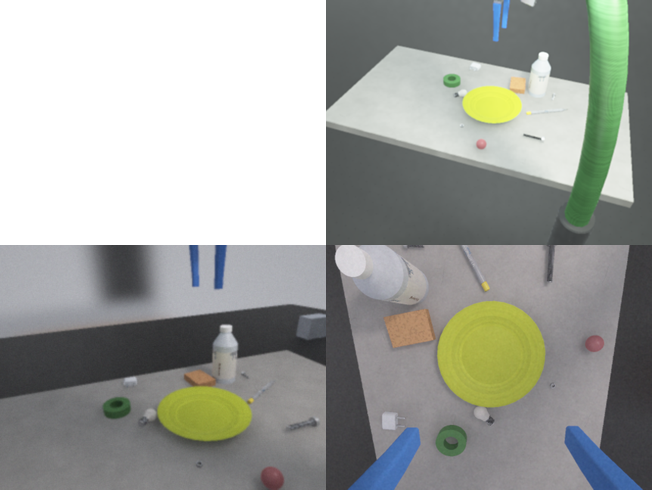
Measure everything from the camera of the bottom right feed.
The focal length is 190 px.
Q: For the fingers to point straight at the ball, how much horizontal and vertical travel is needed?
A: Shift it 0.19 m to the right and 0.02 m up.
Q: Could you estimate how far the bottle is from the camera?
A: It's about 0.22 m away.
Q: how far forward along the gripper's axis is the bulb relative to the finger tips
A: The bulb is 0.24 m ahead.
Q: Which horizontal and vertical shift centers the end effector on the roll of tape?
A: Correction is 0.09 m to the left and 0.21 m down.
